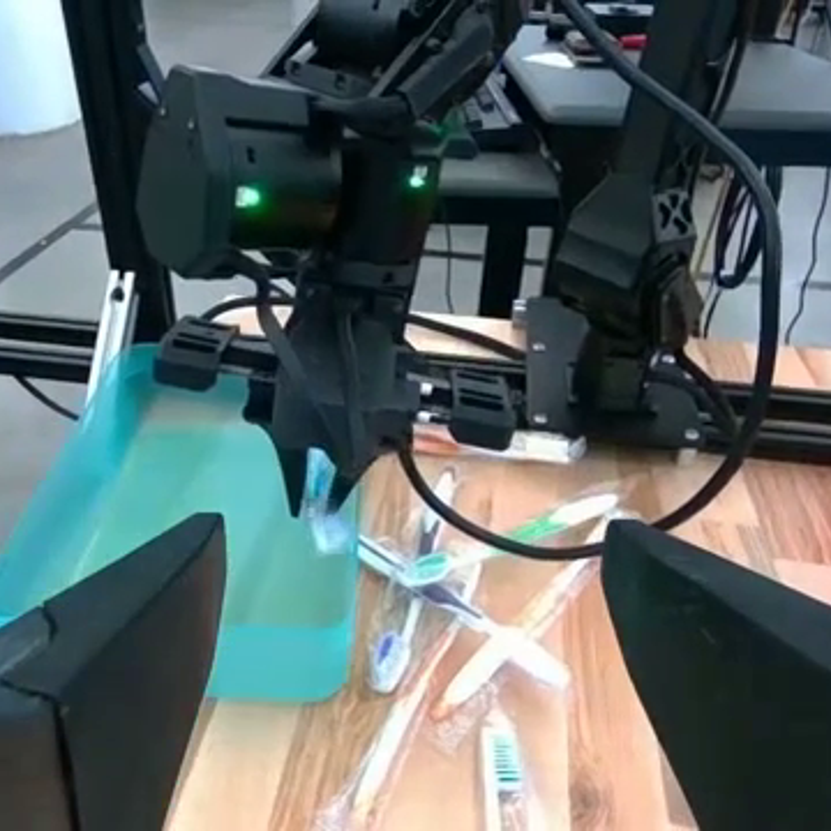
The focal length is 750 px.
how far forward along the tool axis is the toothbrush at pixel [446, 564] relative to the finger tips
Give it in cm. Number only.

30.0

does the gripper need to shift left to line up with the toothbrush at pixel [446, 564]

nope

